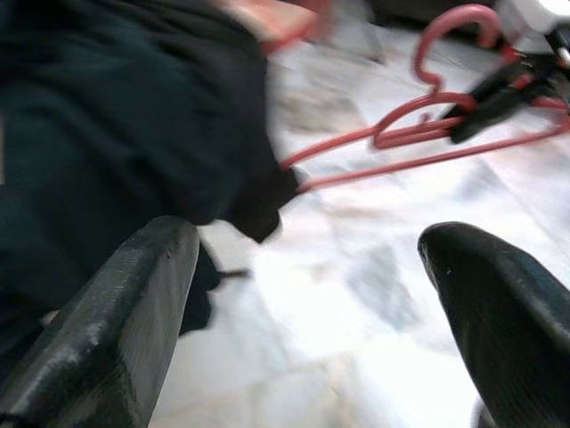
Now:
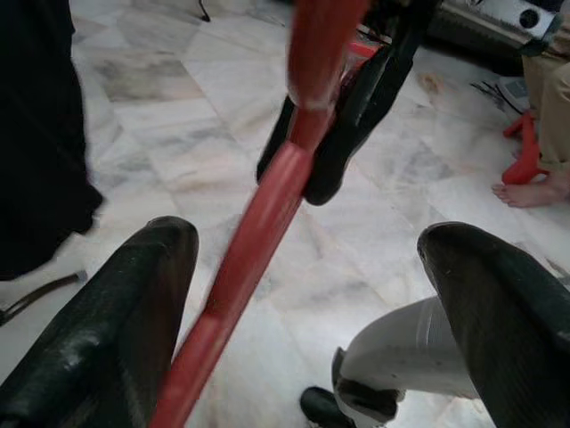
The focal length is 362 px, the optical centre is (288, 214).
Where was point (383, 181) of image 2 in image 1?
[559, 234]
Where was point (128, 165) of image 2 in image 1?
hidden
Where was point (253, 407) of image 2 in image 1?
out of view
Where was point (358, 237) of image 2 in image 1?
hidden
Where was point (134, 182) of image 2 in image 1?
[298, 201]
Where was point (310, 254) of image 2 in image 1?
hidden
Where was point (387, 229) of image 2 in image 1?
hidden
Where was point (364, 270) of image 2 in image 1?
hidden
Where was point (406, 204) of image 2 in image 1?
out of view
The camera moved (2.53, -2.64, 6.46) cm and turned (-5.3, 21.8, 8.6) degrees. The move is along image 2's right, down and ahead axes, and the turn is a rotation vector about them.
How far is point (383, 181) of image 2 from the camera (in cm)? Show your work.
Match in image 1: (559, 234)
Lens distortion: small
With the camera's turn undone = (559, 234) rotated by (5.3, -21.8, -8.6) degrees = (384, 175)
Shift in y = 175 − 181 = -6 px, too small to triangulate
Depth ≈ 118.4 cm
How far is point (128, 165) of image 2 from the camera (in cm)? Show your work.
Match in image 1: hidden, so can't triangulate
Depth ≈ 107.0 cm
